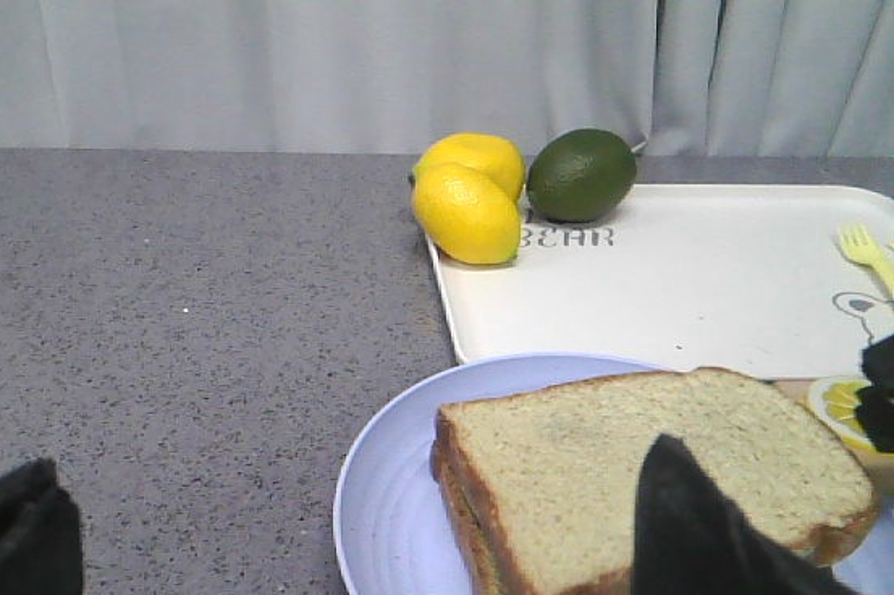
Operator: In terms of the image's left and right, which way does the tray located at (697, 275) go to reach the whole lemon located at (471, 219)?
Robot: Left
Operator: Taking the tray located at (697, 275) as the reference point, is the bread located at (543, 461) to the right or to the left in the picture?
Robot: Left
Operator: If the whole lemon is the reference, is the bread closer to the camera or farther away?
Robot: Closer
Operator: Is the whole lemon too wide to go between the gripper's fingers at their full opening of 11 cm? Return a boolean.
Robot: False
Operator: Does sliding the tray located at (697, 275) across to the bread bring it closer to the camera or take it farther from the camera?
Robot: Closer
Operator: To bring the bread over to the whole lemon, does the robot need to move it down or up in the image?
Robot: Up
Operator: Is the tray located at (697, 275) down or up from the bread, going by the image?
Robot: Up
